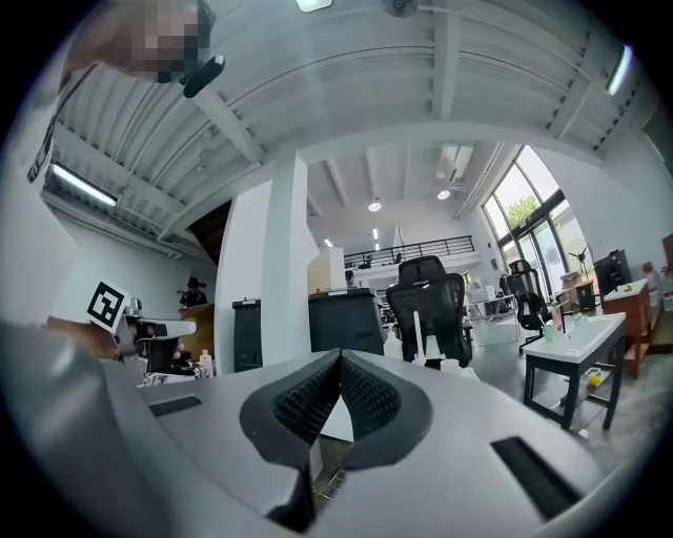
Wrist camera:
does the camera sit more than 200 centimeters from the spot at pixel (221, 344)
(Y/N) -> N.
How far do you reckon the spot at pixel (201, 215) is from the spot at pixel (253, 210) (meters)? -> It's about 0.951 meters.
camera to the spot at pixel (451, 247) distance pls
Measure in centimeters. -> 599.6 centimeters from the camera.
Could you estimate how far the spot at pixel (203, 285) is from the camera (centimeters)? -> Approximately 328.3 centimeters.
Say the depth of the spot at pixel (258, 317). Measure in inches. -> I'd say 48.6 inches.
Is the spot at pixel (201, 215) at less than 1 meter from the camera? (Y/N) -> N.
